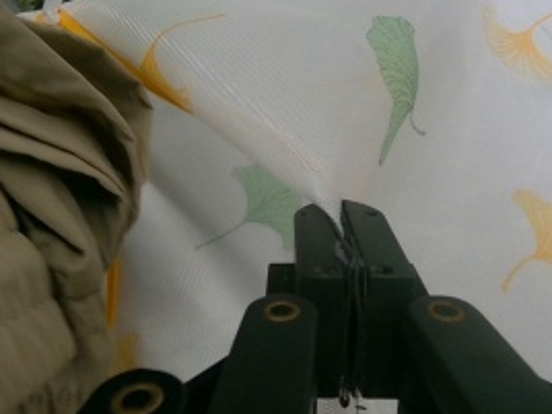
**i need the depth for the point at (338, 95)
Answer in cm.**
25.0

**Pick the nearer of the point at (233, 380) and the thin leaf-print cloth at (480, 99).**
point at (233, 380)

**I need to know which of the point at (423, 97) and the point at (476, 239) is farther from the camera.**
point at (423, 97)

**How far away does the point at (476, 215) sit from the point where this was shot (cm)?**
21.7

